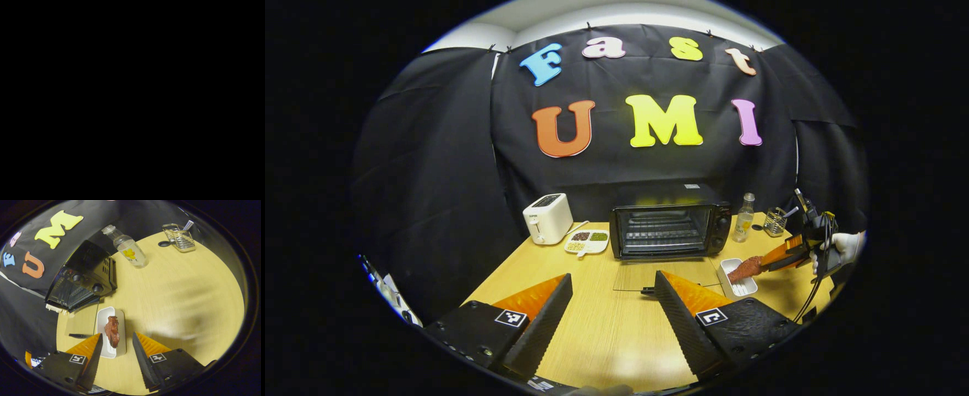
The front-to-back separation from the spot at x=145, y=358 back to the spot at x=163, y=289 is 15.3 cm.
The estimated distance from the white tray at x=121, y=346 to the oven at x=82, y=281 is 21.3 cm.
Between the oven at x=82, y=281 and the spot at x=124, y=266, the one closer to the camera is the oven at x=82, y=281.
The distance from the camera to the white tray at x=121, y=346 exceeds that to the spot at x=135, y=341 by 5.5 cm.
